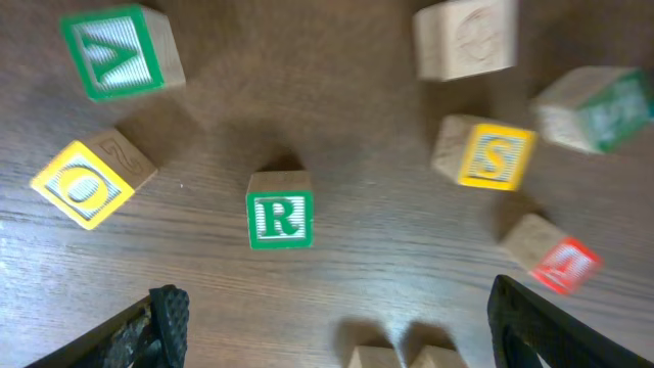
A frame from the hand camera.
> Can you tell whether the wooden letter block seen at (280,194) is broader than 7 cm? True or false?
false
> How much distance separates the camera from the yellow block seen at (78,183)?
14.0 cm
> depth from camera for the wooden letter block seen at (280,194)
15.3 cm
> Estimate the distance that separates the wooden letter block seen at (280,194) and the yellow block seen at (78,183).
8.6 cm
